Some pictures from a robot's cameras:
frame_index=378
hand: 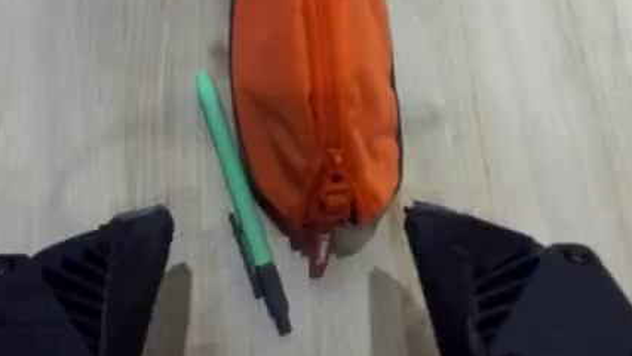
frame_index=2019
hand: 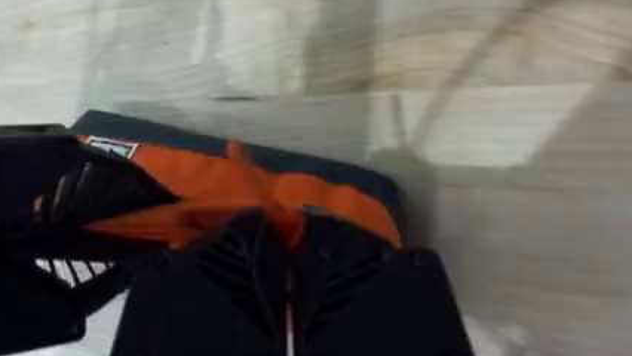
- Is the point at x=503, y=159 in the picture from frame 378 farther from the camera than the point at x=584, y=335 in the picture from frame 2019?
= yep
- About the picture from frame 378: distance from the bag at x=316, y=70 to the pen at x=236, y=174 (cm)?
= 8.4
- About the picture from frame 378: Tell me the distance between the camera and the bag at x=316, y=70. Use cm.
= 21.8
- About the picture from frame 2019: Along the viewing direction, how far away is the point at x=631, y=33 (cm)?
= 22.0
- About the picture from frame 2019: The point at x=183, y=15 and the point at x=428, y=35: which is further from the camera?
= point at x=183, y=15
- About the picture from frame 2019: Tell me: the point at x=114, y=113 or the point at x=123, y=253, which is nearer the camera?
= point at x=123, y=253
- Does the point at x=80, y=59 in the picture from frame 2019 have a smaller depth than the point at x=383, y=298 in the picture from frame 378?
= nope
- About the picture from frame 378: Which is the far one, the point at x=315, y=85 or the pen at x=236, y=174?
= pen at x=236, y=174
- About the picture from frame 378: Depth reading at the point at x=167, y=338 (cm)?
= 25.3
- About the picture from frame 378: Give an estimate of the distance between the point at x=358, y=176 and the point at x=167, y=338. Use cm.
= 12.1
